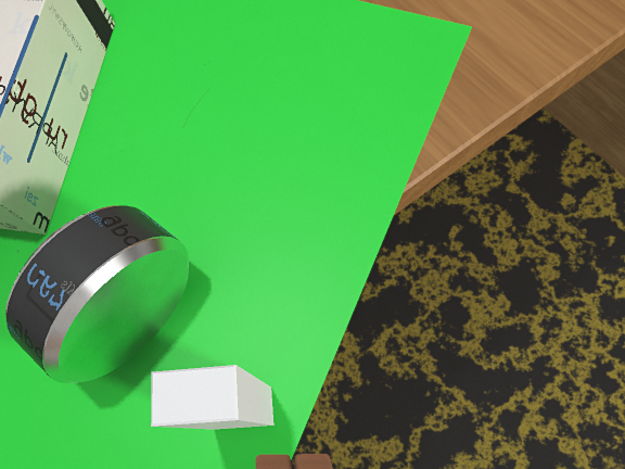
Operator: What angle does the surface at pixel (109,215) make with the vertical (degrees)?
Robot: 46
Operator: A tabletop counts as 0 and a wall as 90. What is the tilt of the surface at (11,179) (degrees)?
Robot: 90
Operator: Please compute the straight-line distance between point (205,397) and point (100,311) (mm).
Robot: 69
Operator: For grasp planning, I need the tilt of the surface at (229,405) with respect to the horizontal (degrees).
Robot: 2
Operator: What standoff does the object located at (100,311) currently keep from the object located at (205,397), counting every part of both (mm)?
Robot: 43
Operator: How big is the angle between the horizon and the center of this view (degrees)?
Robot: 68
